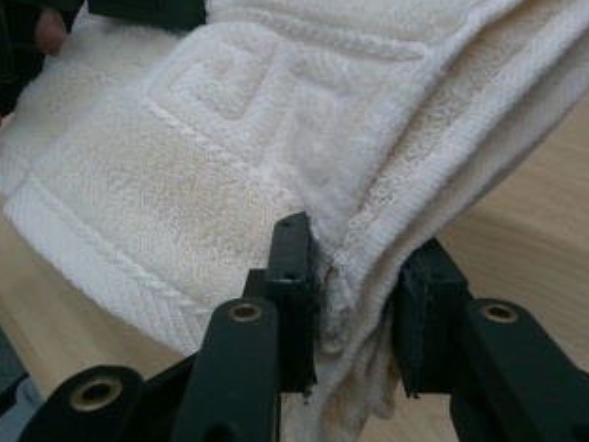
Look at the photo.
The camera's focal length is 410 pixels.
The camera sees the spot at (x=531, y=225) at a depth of 23.7 cm.
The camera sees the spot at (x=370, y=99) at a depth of 7.9 cm.
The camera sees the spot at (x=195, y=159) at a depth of 10.1 cm.
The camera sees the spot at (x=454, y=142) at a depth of 7.3 cm.
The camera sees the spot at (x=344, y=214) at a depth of 7.9 cm.
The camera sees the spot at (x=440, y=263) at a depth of 7.6 cm.
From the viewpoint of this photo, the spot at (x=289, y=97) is 9.6 cm away.
